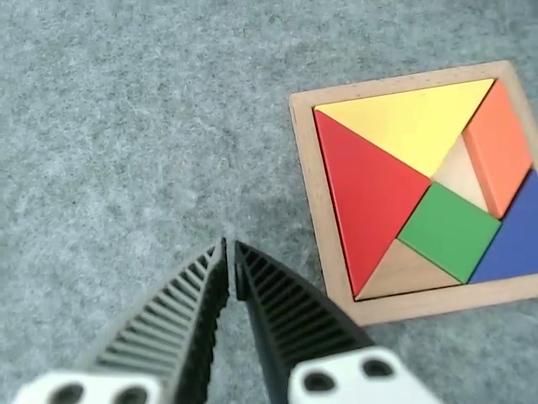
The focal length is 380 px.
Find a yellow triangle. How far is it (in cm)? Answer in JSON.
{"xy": [415, 125], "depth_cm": 18.4}
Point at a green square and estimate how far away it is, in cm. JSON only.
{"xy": [447, 229], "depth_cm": 17.2}
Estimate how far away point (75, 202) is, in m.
0.178
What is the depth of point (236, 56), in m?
0.196
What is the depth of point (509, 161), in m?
0.181
